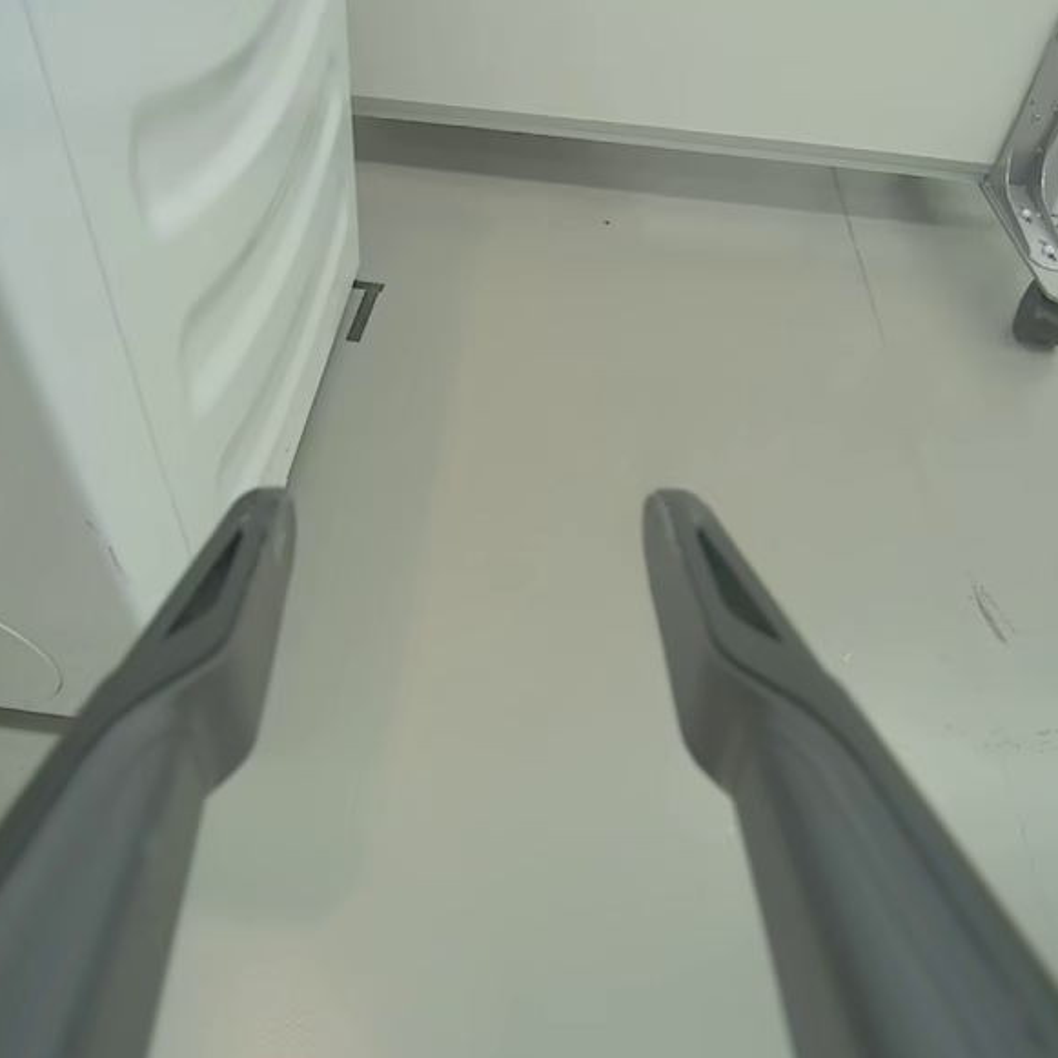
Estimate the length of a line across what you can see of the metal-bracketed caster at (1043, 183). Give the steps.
Real size: about 25.5 cm
Endpoints: (1037, 344), (1049, 38)
Size in the image = sqrt((1049 - 1037)^2 + (344 - 38)^2) = 306 px
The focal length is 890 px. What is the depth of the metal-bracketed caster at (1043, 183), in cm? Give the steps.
Distance from the camera = focal length * real size / size in the image = 890 * 25.5 / 306 = 74.2 cm
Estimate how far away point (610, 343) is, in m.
0.755
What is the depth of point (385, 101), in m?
0.853
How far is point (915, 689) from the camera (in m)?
0.521
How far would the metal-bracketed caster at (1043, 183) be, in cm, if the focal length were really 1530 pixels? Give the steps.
Distance from the camera = focal length * real size / size in the image = 1530 * 25.5 / 306 = 127.5 cm
